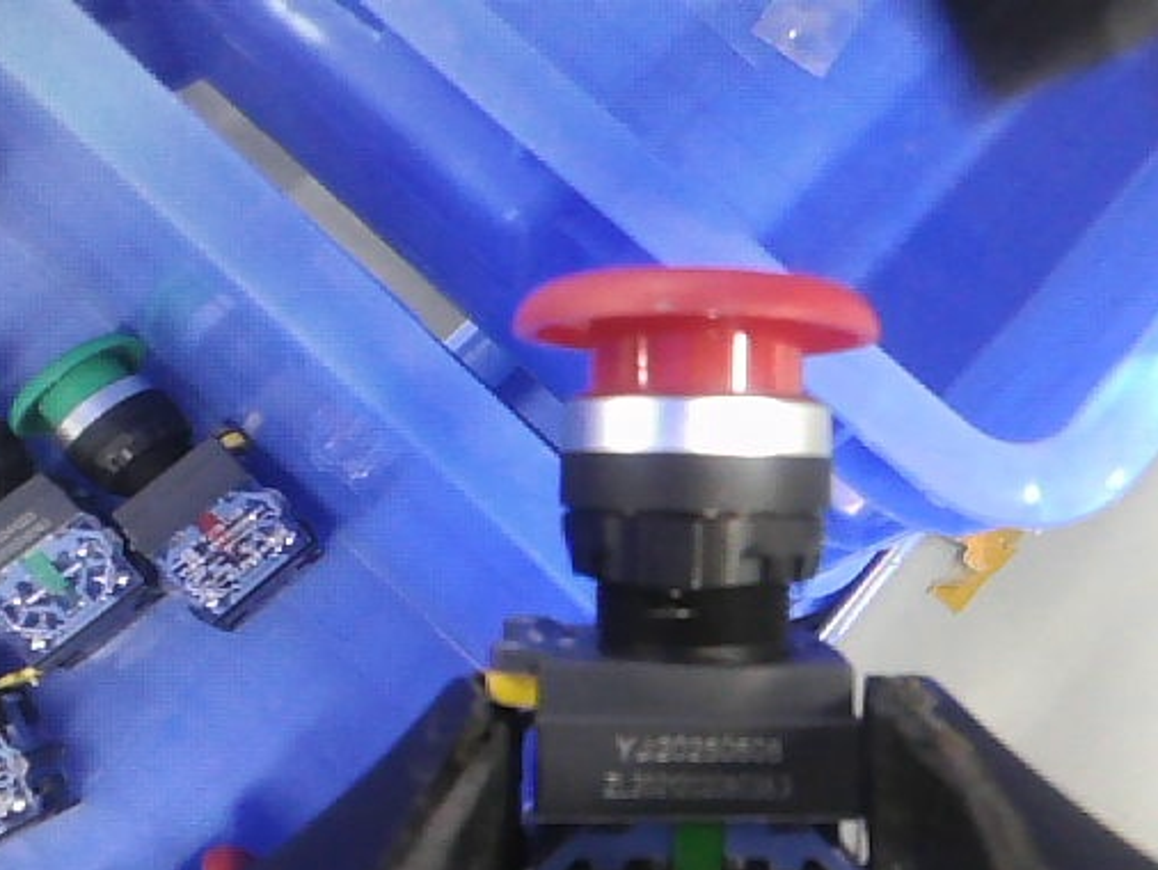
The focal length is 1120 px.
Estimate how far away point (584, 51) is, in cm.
38.3
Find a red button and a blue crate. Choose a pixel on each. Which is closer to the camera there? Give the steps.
Red button: at (694, 369), depth ≈ 10.1 cm
Blue crate: at (1051, 461), depth ≈ 19.4 cm
Compare the depths: 10.1 < 19.4
Closer: red button
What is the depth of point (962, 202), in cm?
39.6
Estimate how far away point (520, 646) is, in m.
0.11
